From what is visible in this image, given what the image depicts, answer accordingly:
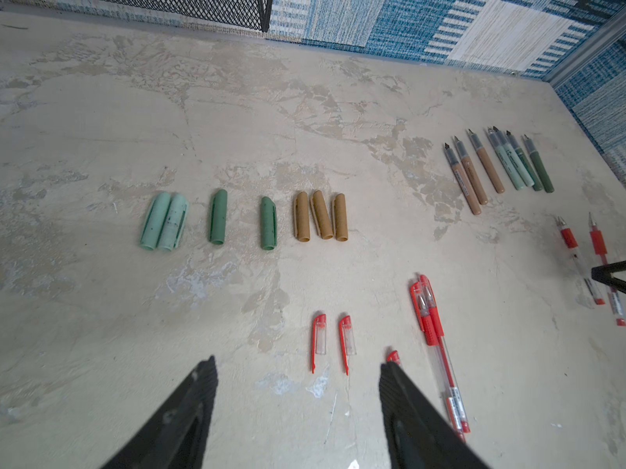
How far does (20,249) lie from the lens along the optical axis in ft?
0.71

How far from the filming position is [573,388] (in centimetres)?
35.0

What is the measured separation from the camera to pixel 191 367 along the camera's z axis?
22.7 cm

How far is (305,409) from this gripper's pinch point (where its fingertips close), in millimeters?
180

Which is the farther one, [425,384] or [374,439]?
[425,384]

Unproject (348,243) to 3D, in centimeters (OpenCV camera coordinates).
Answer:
(4.2, 1.0, 32.5)

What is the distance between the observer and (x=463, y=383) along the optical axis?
305mm

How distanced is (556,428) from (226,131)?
20.00 inches

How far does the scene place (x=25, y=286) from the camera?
0.684 feet

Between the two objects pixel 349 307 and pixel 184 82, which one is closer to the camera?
pixel 349 307

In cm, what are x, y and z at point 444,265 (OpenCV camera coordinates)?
(17.2, 3.7, 36.0)

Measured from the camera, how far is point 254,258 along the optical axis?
28.0cm

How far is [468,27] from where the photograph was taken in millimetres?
544

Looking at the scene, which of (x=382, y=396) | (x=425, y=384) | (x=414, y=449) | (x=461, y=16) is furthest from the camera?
(x=461, y=16)

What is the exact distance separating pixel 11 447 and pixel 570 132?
3.190 feet

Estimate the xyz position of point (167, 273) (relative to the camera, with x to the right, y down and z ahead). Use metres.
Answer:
(-0.141, 0.035, 0.247)

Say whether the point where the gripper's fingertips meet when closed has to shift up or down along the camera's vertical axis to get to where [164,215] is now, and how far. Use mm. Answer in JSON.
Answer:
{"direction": "up", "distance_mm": 66}

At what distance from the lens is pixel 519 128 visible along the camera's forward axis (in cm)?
56.0

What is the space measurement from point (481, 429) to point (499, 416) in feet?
0.10

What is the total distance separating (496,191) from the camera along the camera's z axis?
45.3cm

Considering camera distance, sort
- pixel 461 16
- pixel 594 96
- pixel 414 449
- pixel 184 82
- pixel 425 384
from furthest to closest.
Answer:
pixel 594 96
pixel 461 16
pixel 184 82
pixel 425 384
pixel 414 449

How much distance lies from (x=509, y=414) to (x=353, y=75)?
0.49 m

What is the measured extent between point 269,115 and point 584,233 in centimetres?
56.7

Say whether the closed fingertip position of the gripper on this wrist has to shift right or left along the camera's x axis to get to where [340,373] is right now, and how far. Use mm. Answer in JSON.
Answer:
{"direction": "right", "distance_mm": 33}

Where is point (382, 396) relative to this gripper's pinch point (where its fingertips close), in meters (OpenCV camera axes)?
(0.031, 0.006, 0.001)

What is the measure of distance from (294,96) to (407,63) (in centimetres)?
28.5

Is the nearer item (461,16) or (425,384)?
(425,384)
